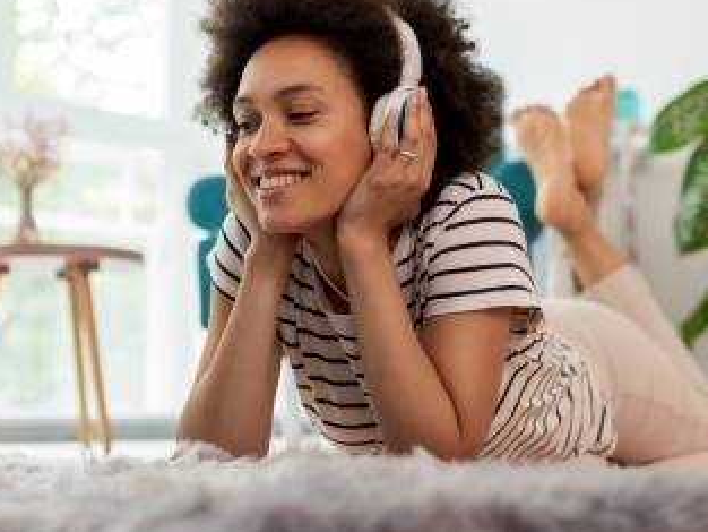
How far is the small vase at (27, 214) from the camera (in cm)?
322.3
